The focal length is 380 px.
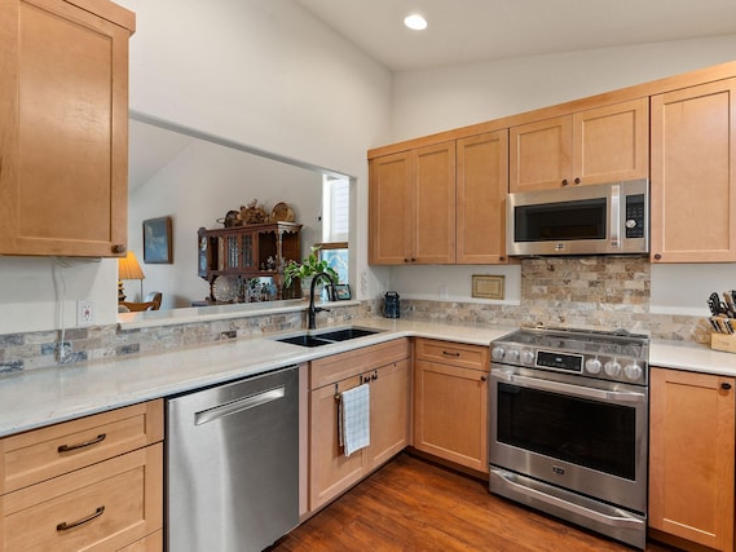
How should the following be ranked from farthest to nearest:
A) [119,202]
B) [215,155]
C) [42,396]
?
[215,155]
[119,202]
[42,396]

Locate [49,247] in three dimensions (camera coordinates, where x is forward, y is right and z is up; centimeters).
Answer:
(142, -113, 10)

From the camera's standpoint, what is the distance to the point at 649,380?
1.83 metres

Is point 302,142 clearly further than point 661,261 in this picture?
Yes

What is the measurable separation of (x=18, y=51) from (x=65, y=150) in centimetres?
33

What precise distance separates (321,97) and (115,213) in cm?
182

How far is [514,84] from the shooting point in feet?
9.57

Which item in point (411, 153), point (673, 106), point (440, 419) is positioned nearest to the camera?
point (673, 106)

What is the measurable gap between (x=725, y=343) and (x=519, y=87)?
2165 mm

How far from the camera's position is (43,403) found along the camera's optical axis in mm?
1258

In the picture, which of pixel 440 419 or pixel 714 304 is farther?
pixel 440 419

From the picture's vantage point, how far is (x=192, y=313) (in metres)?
2.22

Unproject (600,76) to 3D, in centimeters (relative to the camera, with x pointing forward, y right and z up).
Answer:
(257, 160, 137)

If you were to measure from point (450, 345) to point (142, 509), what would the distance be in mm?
1792

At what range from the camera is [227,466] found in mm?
1628

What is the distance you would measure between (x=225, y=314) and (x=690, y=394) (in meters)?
2.44

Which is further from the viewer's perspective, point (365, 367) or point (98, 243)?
point (365, 367)

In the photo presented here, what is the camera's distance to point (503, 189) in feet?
8.48

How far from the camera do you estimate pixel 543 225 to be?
239 centimetres

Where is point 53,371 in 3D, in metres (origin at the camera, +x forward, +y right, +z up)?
(1.64, -1.28, -0.39)

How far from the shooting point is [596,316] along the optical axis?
251cm

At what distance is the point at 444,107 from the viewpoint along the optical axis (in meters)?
3.27

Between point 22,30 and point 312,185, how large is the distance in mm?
2365
